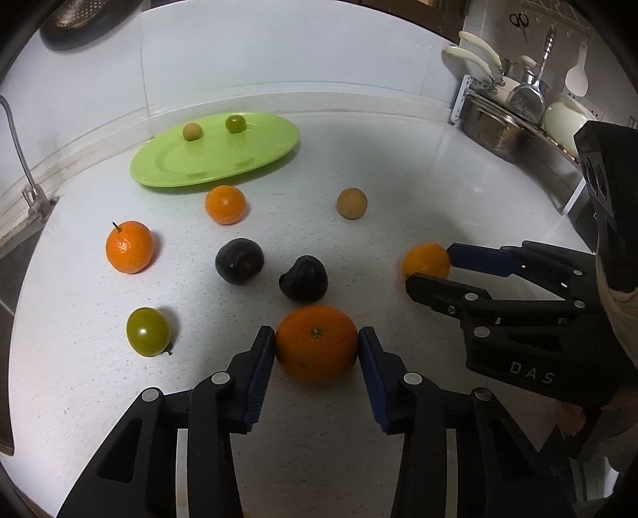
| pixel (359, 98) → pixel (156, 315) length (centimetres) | 50.5 |
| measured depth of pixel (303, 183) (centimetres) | 23.1 |
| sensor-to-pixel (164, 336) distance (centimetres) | 11.1 |
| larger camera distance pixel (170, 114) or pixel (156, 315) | pixel (170, 114) |
